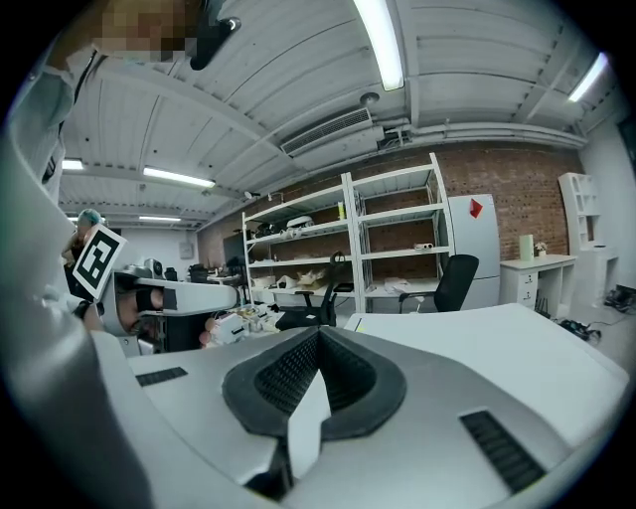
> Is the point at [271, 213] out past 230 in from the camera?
no
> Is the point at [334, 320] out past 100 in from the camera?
no
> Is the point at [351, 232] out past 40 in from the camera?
yes
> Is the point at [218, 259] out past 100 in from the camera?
yes
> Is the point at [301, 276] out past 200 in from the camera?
no
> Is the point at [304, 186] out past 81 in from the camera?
yes
